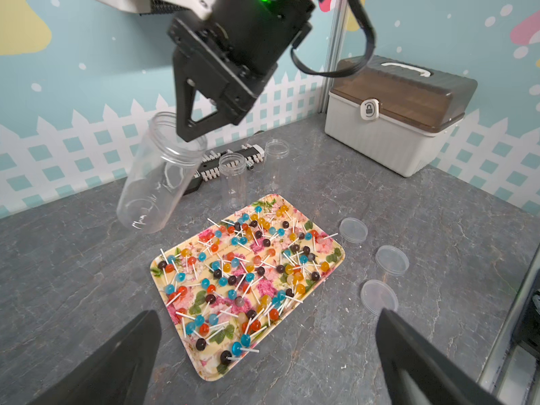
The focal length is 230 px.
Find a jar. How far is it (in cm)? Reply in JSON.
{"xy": [149, 182], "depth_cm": 21.1}
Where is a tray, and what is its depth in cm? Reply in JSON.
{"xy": [209, 369], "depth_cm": 28.9}
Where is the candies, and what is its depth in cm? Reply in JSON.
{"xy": [243, 276], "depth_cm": 38.2}
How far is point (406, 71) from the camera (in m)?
0.58
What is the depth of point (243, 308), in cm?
34.4
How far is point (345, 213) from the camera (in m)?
0.51
